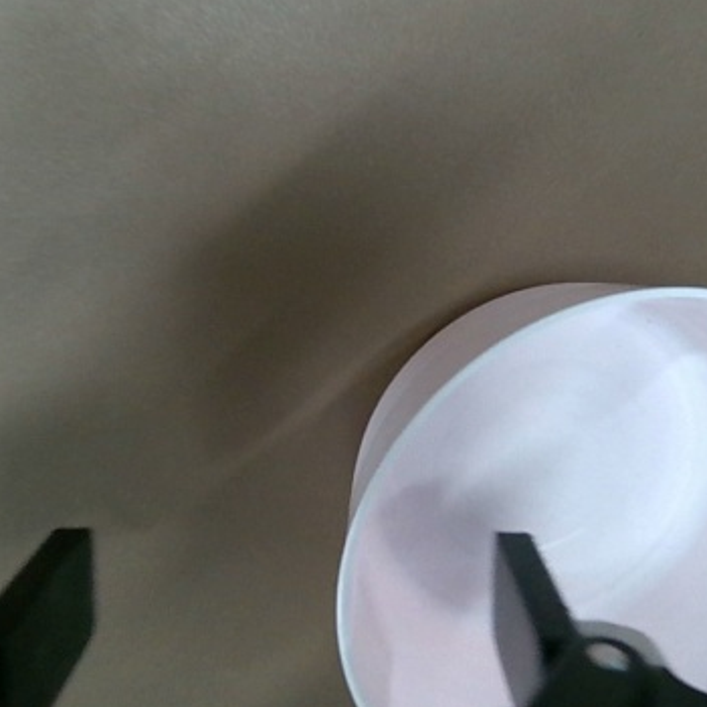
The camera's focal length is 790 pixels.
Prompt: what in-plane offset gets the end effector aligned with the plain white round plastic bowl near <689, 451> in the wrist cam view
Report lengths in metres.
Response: Shift 0.098m right and 0.010m up.

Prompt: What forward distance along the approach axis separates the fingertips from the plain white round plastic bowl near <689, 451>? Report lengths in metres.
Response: Looks like 0.035m.

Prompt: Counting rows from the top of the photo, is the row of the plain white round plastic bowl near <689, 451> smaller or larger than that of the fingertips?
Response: The row number is smaller for the plain white round plastic bowl near <689, 451>.

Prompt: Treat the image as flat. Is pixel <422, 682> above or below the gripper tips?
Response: Pixel <422, 682> appears below the gripper tips in the image.

